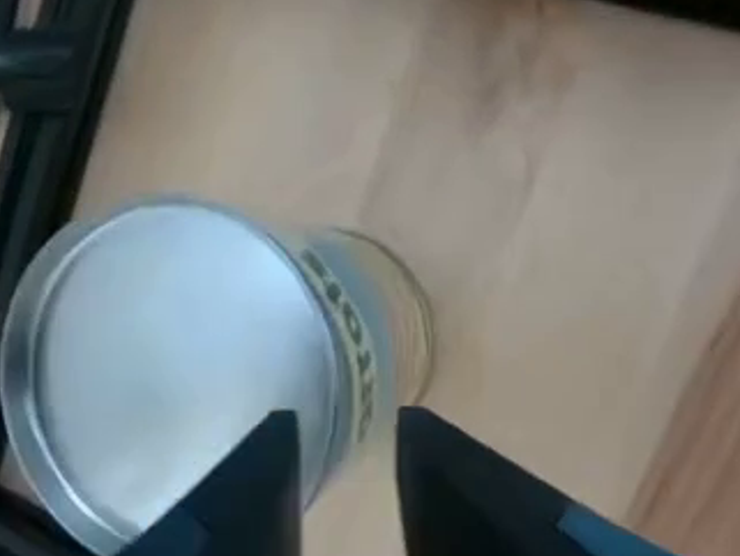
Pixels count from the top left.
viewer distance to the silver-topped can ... 13 cm
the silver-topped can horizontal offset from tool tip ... Left by 2 cm
